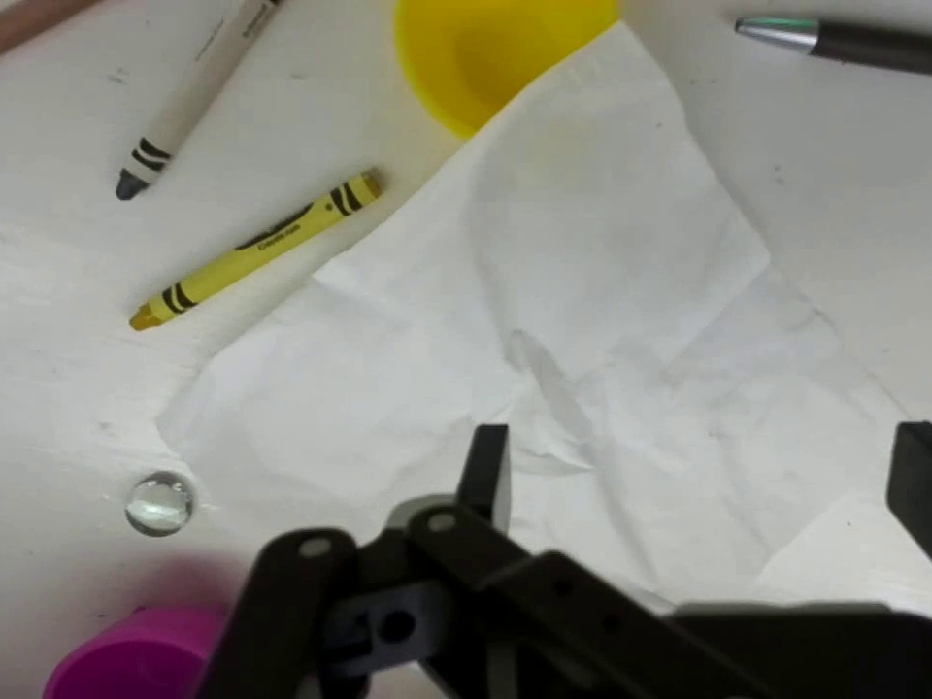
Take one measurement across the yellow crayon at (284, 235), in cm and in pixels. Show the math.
Real size ≈ 8.9 cm
Opposite edges: (131, 327), (376, 181)
Size in pixels = √((376 - 131)² + (327 - 181)²) = 285 px
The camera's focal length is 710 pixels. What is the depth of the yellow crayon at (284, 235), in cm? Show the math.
Depth = focal length · real size / size in pixels = 710 · 8.9 / 285 = 22.2 cm
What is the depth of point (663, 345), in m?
0.247
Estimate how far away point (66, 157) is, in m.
0.216
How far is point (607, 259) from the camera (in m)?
0.234
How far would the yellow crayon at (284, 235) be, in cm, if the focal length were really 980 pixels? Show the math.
Depth = focal length · real size / size in pixels = 980 · 8.9 / 285 = 30.6 cm
